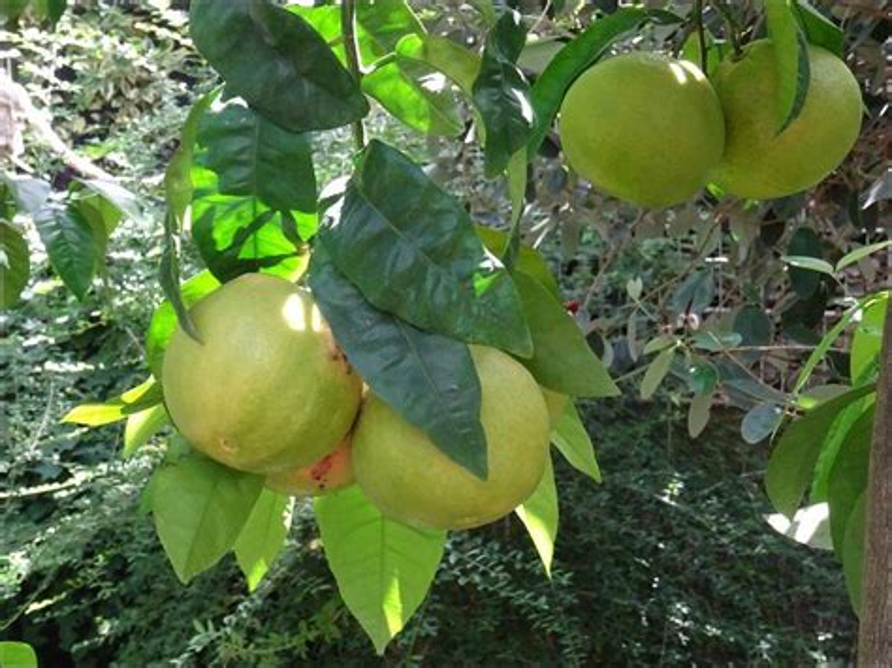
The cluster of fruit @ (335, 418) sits 105.8 centimetres from the camera.
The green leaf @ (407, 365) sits 101.3 centimetres from the camera.
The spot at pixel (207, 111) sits 112.7 centimetres from the camera.
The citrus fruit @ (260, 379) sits 103.3 centimetres from the camera.
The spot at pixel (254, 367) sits 103.3 centimetres from the camera.
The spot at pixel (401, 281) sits 104.4 centimetres from the camera.
